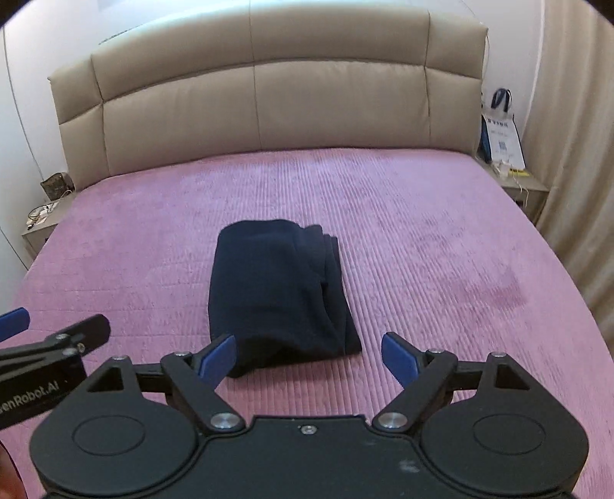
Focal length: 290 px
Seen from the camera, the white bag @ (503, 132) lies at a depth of 126 cm.
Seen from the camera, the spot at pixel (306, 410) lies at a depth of 42 cm.
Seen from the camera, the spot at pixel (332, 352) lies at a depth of 47 cm.
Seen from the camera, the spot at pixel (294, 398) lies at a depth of 43 cm.
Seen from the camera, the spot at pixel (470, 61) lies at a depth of 85 cm.
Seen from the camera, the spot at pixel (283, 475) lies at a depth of 4 cm.
